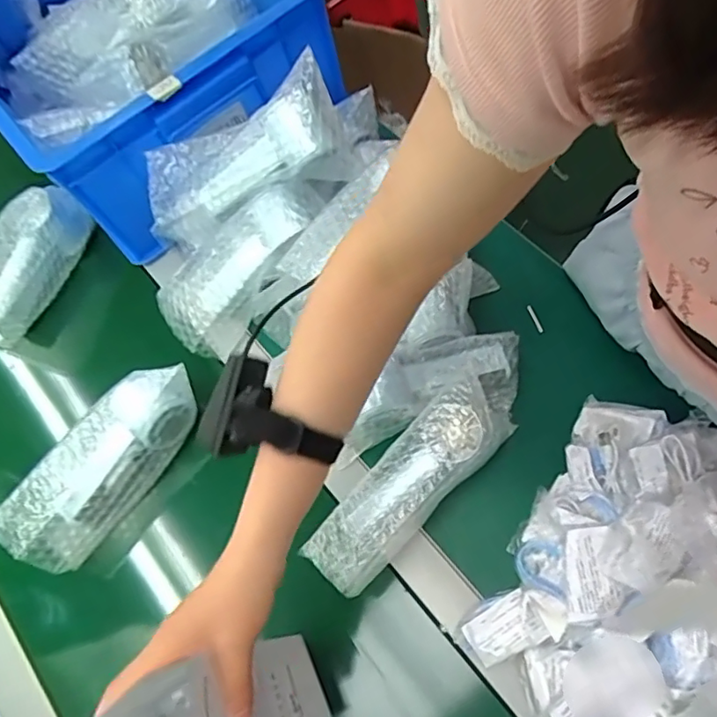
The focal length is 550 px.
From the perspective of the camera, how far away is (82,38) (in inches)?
27.54

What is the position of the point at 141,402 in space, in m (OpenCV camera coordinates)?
(-0.202, 0.045, 0.551)

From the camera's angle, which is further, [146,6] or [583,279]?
[146,6]

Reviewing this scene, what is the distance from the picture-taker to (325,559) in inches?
17.12

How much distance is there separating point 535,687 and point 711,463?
239mm

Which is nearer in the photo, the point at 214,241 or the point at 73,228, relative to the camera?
the point at 214,241

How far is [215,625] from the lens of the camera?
0.341 meters

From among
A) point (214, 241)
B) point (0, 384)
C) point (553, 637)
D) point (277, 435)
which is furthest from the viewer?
point (0, 384)

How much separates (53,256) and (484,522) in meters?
0.566

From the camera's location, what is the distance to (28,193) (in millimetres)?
677

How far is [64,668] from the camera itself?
68.3 centimetres

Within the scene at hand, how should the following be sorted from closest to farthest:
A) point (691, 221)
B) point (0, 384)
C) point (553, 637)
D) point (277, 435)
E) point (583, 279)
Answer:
point (691, 221) → point (277, 435) → point (553, 637) → point (583, 279) → point (0, 384)

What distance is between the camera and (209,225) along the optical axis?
0.613 meters

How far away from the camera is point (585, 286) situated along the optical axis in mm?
501

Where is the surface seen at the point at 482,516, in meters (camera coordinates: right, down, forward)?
(0.133, 0.168, 0.556)

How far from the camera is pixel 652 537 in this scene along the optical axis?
0.392 metres

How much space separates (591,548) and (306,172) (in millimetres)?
428

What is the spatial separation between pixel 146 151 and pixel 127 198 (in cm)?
6.3

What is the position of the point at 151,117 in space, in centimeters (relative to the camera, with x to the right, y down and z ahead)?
(-19.1, -22.6, 56.9)

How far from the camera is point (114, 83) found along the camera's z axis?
654mm

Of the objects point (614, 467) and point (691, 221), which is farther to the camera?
point (614, 467)

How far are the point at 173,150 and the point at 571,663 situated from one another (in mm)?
595

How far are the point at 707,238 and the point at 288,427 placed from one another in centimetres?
25.6
